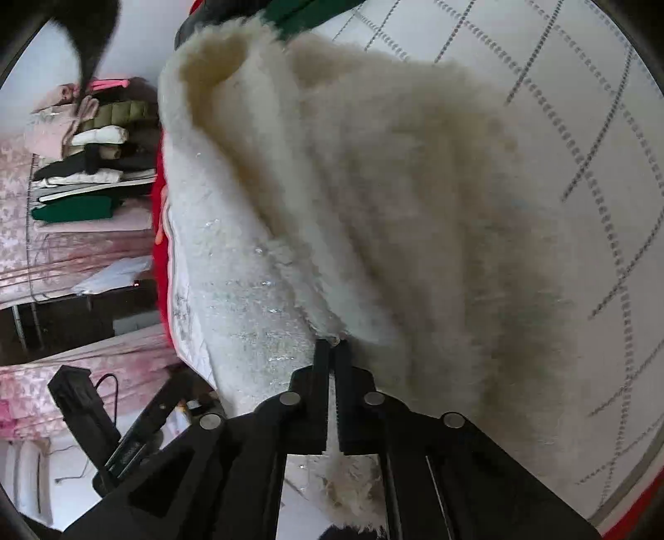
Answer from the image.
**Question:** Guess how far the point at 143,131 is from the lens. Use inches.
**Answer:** The range from the camera to the point at 143,131 is 41.8 in.

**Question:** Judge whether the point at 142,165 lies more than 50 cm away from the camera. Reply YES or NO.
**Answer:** YES

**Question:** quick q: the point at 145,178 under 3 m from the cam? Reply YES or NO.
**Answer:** YES

